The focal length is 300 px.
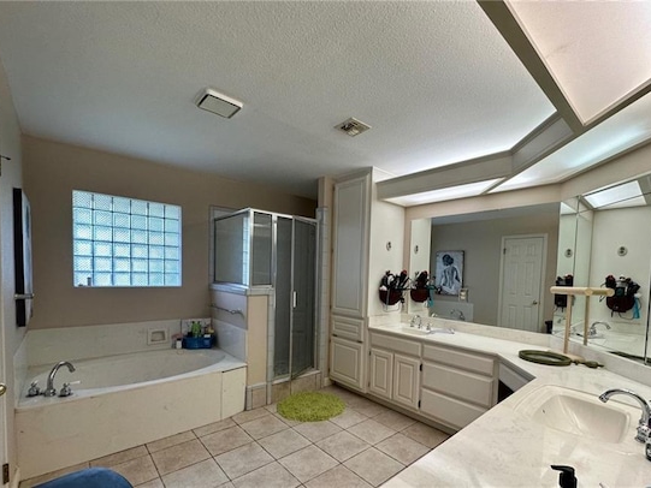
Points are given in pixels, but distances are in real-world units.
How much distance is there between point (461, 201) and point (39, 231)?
157 inches

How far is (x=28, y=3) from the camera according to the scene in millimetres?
1281

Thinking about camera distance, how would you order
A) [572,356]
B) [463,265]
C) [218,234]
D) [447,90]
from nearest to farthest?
[447,90], [572,356], [463,265], [218,234]

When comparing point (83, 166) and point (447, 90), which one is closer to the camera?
point (447, 90)

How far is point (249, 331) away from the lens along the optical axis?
9.98ft

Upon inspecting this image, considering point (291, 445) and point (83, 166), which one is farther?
point (83, 166)

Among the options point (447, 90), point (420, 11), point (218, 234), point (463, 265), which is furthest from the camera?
point (218, 234)

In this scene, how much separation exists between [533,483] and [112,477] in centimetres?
156

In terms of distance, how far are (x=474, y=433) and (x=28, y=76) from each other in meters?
2.83

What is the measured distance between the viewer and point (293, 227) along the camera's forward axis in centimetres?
344

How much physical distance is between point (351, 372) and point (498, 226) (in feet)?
7.06

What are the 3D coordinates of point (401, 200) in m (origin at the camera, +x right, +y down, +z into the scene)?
(0.85, -0.48, 3.18)

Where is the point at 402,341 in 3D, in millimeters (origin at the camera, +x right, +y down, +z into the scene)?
(759, 946, 2795)

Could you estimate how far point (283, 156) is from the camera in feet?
9.45

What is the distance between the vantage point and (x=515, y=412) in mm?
1179

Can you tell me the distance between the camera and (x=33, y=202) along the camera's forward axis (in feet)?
9.24

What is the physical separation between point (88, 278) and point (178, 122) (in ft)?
6.29

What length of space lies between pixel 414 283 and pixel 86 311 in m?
3.32

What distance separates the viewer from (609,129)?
1.44m

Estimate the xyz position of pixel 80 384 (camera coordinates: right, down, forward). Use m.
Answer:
(-2.19, 1.26, 2.86)

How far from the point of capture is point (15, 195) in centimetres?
205

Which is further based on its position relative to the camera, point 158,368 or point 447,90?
point 158,368

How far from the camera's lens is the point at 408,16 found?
1156mm
